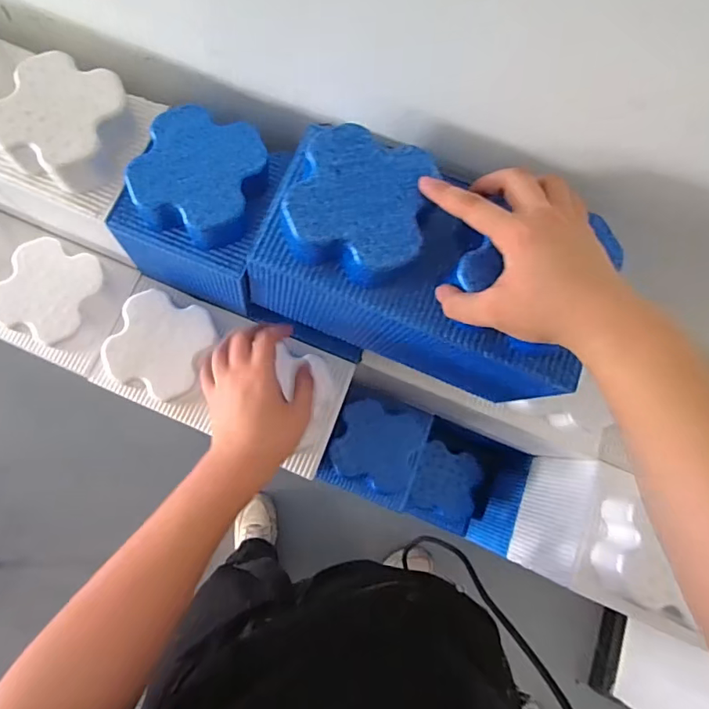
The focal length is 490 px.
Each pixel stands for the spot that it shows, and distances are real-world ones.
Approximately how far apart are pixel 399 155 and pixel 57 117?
0.33m

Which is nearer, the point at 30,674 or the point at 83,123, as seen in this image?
the point at 30,674

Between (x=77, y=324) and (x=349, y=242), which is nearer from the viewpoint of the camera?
(x=349, y=242)

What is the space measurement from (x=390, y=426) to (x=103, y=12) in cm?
62.0

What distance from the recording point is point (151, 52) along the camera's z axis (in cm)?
45.6

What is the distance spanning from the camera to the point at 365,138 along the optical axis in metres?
0.41

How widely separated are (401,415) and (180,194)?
0.46m

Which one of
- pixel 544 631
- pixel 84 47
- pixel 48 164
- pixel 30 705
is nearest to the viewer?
pixel 30 705

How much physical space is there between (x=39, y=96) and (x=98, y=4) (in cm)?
11.5

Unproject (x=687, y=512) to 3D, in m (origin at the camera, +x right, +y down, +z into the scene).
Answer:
(0.192, 0.089, 0.340)

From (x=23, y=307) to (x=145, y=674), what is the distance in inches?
15.90

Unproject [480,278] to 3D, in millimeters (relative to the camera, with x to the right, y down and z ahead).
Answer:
(93, -62, 394)

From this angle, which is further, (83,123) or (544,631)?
(544,631)

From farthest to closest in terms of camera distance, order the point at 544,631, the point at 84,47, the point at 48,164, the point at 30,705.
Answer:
1. the point at 544,631
2. the point at 84,47
3. the point at 48,164
4. the point at 30,705

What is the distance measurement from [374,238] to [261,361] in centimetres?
15.5

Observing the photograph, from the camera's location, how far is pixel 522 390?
50.8 cm

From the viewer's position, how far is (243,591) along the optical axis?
64.2 centimetres

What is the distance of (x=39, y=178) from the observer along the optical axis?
0.45 meters

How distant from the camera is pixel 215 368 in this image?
0.48 metres

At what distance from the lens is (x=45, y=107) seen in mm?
411

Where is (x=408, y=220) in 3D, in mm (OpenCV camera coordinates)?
(40, -110, 397)

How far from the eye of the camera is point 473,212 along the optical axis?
14.68 inches

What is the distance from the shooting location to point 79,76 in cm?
42.2
